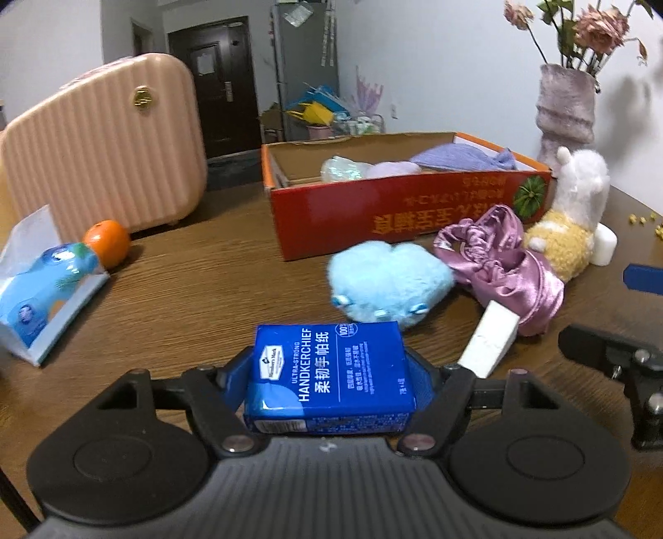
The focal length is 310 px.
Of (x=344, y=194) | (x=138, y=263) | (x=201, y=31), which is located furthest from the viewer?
(x=201, y=31)

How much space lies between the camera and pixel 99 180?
0.976 ft

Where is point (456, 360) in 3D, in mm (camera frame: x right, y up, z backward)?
(79, -52, -176)

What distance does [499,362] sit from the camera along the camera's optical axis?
17.0 centimetres

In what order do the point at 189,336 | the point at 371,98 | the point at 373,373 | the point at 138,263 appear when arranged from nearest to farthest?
the point at 373,373, the point at 189,336, the point at 138,263, the point at 371,98

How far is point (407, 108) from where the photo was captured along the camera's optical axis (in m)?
1.482

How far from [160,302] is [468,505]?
270 mm

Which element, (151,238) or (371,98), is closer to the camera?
(151,238)

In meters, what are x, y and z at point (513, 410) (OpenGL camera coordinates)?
(0.050, -0.036, -0.068)

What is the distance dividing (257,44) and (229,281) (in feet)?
15.141

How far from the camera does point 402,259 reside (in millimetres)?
206

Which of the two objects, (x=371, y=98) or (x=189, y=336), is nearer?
(x=189, y=336)

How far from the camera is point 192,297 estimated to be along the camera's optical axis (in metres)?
0.248

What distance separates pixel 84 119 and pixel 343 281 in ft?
1.191

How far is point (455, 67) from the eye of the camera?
0.989 meters

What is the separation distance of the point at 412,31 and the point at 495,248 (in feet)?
5.203

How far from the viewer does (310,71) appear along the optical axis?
238.5 centimetres

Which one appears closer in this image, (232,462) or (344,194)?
(232,462)

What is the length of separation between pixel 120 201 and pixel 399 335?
1.214ft

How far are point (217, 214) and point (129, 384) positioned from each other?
0.344 meters

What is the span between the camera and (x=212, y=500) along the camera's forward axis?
0.040 metres

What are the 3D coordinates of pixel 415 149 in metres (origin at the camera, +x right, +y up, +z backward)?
(0.141, 0.210, -0.467)

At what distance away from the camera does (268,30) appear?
327.4cm
